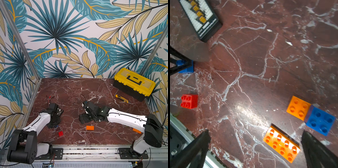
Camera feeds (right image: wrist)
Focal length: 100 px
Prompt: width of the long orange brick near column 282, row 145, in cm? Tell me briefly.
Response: Approximately 3.4 centimeters.

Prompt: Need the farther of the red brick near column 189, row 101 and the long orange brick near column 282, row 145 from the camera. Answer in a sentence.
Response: I think the red brick.

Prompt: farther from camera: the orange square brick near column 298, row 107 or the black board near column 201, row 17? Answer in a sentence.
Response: The black board lies farther out.

